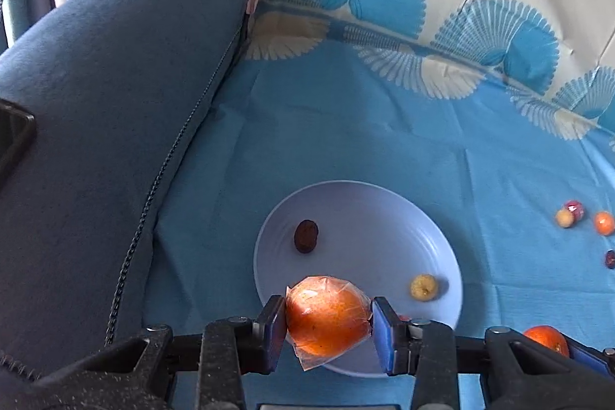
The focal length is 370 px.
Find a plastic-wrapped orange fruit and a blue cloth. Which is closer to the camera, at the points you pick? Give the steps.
Plastic-wrapped orange fruit: at (328, 314), depth ≈ 13.0 cm
Blue cloth: at (292, 123), depth ≈ 44.9 cm
Depths: 13.0 < 44.9
Closer to the camera: plastic-wrapped orange fruit
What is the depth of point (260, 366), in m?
0.098
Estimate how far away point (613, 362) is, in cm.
15.1
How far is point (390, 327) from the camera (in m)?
0.106
